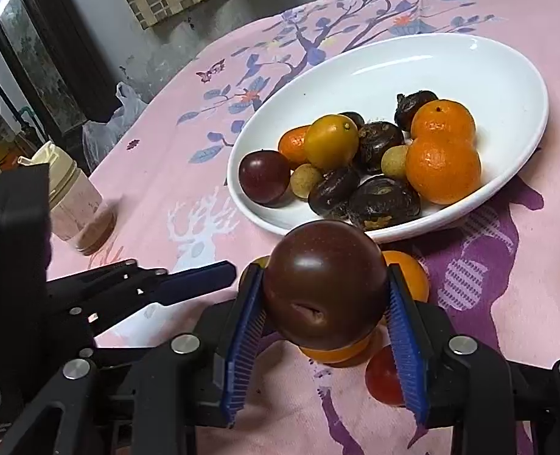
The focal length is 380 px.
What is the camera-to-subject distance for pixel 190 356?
0.264 feet

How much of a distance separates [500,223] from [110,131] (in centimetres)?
136.0

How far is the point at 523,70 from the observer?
21.9 cm

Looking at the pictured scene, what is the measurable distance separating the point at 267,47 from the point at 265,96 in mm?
167

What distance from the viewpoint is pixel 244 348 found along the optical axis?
0.304 feet

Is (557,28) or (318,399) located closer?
(318,399)

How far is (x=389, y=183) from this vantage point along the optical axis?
0.696 feet

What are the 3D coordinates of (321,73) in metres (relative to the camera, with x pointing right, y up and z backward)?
(0.041, 0.158, -0.360)

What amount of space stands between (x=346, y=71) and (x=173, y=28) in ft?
4.03

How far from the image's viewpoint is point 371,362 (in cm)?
16.0

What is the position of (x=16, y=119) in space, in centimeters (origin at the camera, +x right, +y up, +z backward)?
(-161.2, 57.2, -178.1)

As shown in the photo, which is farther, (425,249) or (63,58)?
(63,58)

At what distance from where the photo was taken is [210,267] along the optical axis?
23.8cm

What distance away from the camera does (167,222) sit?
1.188 ft

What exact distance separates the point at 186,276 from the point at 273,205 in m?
0.09

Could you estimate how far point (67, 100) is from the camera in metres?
1.50

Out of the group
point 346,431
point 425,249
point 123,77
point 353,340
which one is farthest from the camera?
point 123,77
